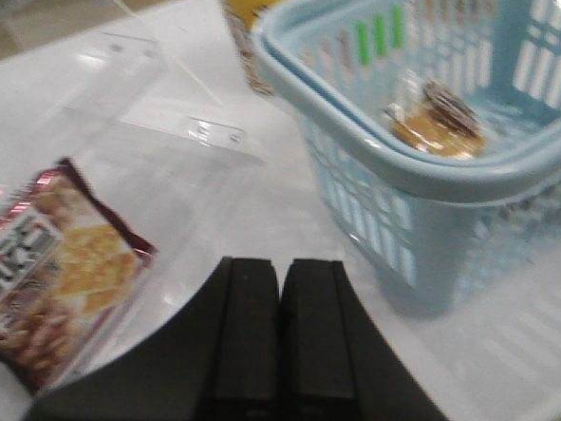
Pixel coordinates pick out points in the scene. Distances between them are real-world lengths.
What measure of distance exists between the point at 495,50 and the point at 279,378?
1.642 ft

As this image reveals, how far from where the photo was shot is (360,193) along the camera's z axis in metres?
0.346

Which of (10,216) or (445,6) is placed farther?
(445,6)

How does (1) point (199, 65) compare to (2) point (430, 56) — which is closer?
(2) point (430, 56)

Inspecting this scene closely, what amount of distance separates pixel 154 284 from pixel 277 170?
178mm

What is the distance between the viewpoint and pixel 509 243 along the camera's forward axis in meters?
0.336

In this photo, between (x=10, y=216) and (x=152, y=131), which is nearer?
(x=10, y=216)

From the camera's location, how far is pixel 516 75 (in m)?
0.493

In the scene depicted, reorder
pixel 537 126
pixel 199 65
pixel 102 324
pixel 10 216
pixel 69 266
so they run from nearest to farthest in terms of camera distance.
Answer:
pixel 10 216 < pixel 69 266 < pixel 102 324 < pixel 537 126 < pixel 199 65

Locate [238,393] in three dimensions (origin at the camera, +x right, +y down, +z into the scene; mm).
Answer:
(-6, 28, 74)

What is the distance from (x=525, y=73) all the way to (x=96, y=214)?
1.459ft

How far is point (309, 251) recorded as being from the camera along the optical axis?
1.433 feet

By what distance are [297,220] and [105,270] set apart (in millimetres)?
181

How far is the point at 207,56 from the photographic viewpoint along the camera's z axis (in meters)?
0.696

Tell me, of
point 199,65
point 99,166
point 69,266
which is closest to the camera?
point 69,266

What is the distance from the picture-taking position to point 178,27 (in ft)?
2.511

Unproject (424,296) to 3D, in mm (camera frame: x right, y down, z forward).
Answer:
(110, 66, 359)

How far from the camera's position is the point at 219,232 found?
1.536 feet

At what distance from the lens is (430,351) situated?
1.182ft

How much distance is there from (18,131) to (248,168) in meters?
0.344

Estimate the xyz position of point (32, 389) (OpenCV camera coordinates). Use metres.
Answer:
(-0.186, 0.134, 0.361)

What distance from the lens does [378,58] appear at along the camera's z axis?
0.415 m

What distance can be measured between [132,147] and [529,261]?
1.482 ft
